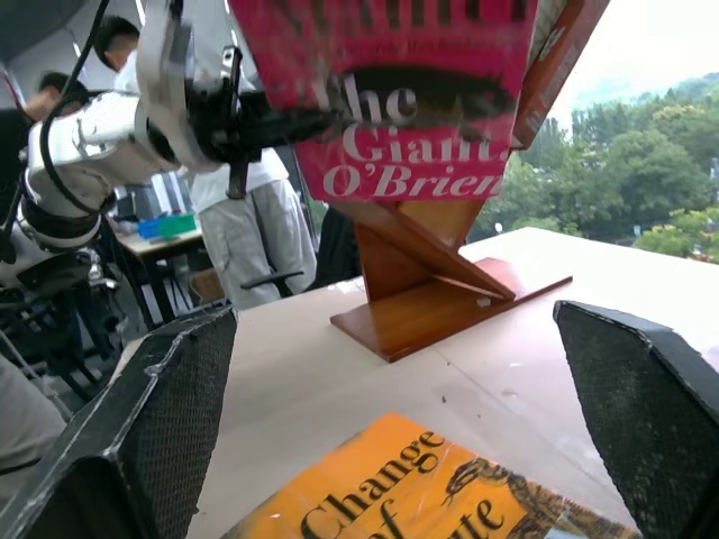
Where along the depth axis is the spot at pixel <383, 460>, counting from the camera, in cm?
28.5
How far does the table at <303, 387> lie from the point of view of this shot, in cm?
44.9
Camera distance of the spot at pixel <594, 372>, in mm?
86
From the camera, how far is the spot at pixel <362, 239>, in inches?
22.2
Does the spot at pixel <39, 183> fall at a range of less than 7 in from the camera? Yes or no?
no
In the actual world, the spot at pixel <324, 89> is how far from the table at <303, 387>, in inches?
11.5
